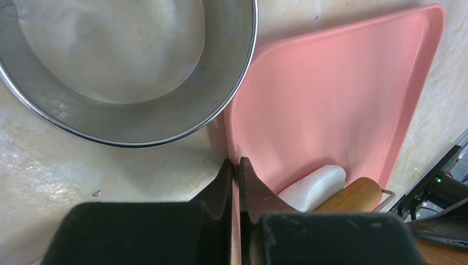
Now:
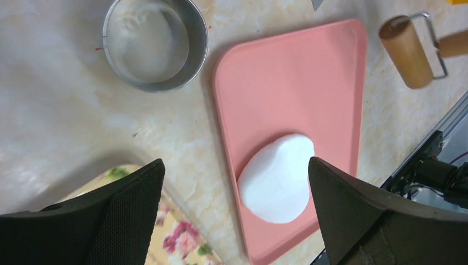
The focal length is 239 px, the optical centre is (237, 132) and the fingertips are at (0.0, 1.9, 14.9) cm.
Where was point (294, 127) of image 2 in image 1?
[325, 156]
